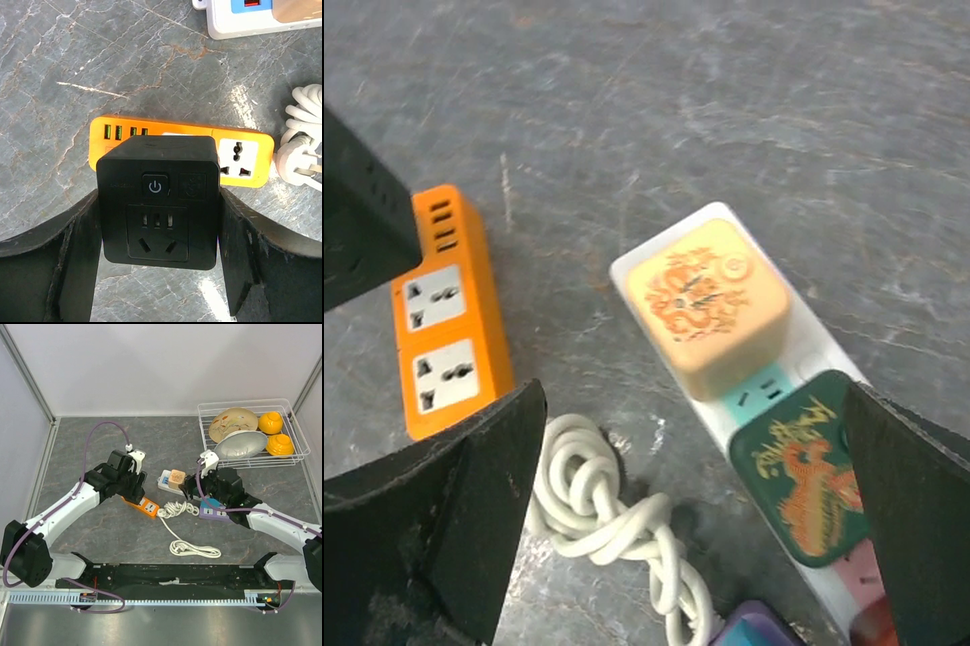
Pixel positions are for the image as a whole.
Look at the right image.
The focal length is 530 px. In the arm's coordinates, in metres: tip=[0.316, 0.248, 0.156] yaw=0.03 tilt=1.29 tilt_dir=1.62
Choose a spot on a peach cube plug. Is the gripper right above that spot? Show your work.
Peach cube plug: at (708, 303)
Going straight down, the gripper lands at: (721, 473)
Gap right in the image ≈ 0.002 m
Gap up in the image ≈ 0.054 m
Image right, in the arm's axes = (cos(yaw), sin(yaw)) = (cos(0.03), sin(0.03)) = (1.000, 0.030)
Image up, in the arm's axes = (-sin(yaw), cos(yaw)) = (-0.030, 1.000)
Move = gap right · image right + gap up · image up = 0.002 · (1.000, 0.030) + 0.054 · (-0.030, 1.000) = (0.000, 0.054) m
Goal = tip + move = (0.316, 0.248) + (0.000, 0.054) = (0.316, 0.302) m
Length of the move = √(0.000² + 0.054²) = 0.054 m
Lined up (within 0.02 m)? 0.054 ≥ 0.02, so no
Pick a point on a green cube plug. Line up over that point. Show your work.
Green cube plug: at (801, 464)
Going straight down, the gripper lands at: (721, 473)
Gap right in the image ≈ 0.034 m
Gap up in the image ≈ -0.011 m
Image right, in the arm's axes = (cos(yaw), sin(yaw)) = (cos(0.03), sin(0.03)) = (1.000, 0.030)
Image up, in the arm's axes = (-sin(yaw), cos(yaw)) = (-0.030, 1.000)
Move = gap right · image right + gap up · image up = 0.034 · (1.000, 0.030) + (-0.011) · (-0.030, 1.000) = (0.034, -0.010) m
Goal = tip + move = (0.316, 0.248) + (0.034, -0.010) = (0.350, 0.238) m
Length of the move = √(0.034² + (-0.010)²) = 0.035 m
Already lined up (within 0.02 m)? 0.035 ≥ 0.02, so no
